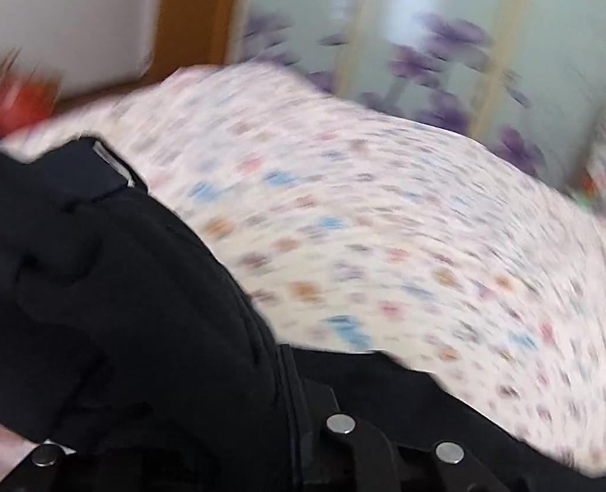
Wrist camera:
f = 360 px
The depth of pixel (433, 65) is 177.4 centimeters.
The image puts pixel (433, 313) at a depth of 39.7 centimeters.
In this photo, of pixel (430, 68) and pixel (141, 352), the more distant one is pixel (430, 68).
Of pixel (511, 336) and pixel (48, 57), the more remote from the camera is pixel (48, 57).
